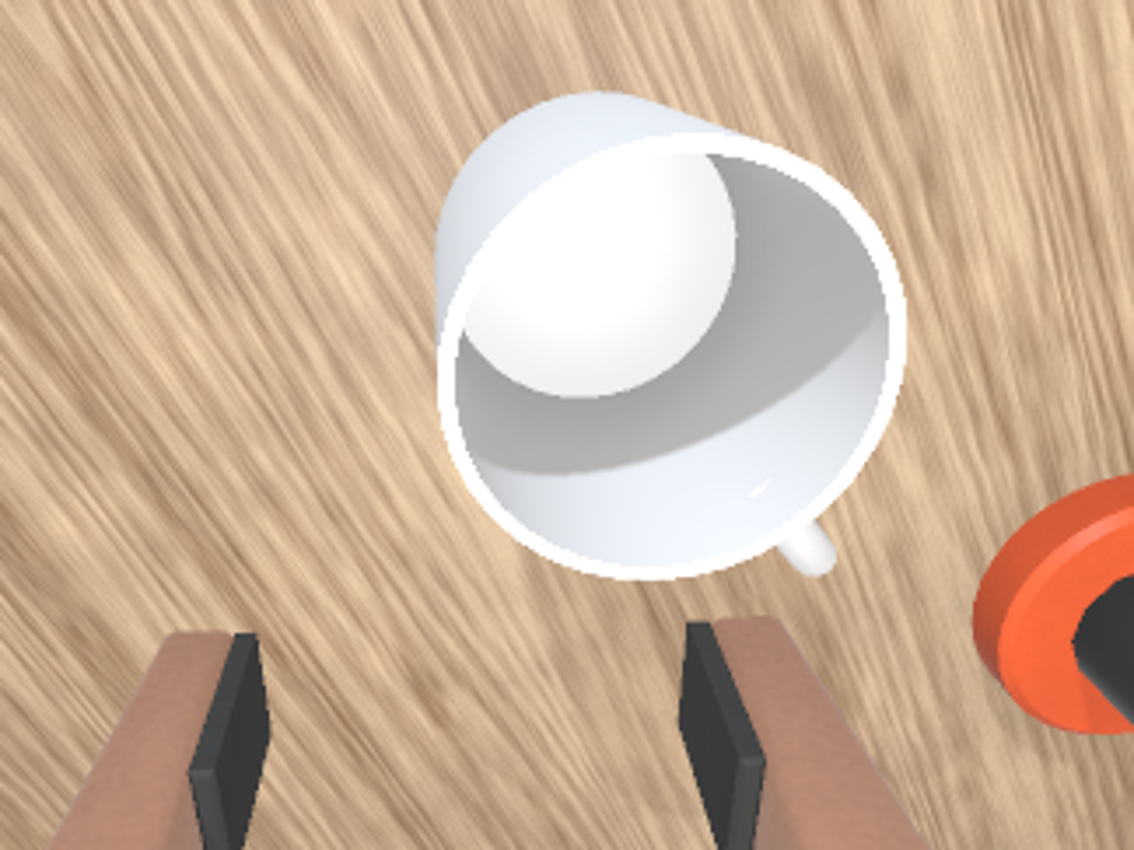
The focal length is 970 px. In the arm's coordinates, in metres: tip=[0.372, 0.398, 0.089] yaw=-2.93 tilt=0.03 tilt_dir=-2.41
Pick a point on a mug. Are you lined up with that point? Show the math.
Mug: pixel (659, 341)
Going straight down, the gripper lands at: (452, 375)
Offset right in the image ≈ 0.061 m
Offset up in the image ≈ -0.027 m (as if seen from straight overhead; perspective puts the point's pixel above the landing spot)
Image right, in the arm's axes = (cos(yaw), sin(yaw)) = (cos(-2.93), sin(-2.93)) = (-0.978, -0.210)
Image up, in the arm's axes = (-sin(yaw), cos(yaw)) = (0.210, -0.978)
Move = offset right × image right + offset up × image up = 0.061 × (-0.978, -0.210) + (-0.027) × (0.210, -0.978) = (-0.065, 0.014) m
Goal = tip + move = (0.372, 0.398) + (-0.065, 0.014) = (0.307, 0.412) m
Length of the move = √((-0.065)² + 0.014²) = 0.066 m
Lined up (within 0.02 m)? 0.066 ≥ 0.02, so no
